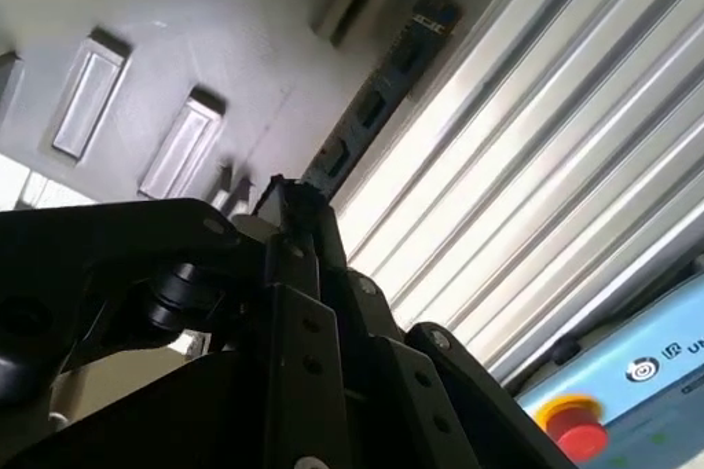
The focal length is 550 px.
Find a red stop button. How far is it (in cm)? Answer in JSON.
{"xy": [575, 429], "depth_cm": 29.1}
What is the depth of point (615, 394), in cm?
30.1
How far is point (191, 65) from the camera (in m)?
0.23
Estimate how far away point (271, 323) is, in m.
0.09
